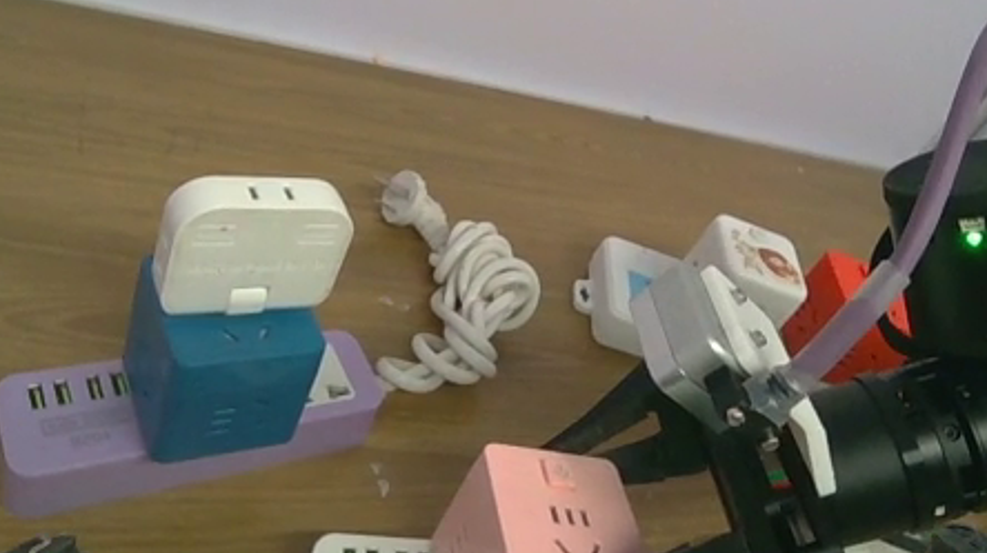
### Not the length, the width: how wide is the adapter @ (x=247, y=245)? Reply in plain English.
66mm

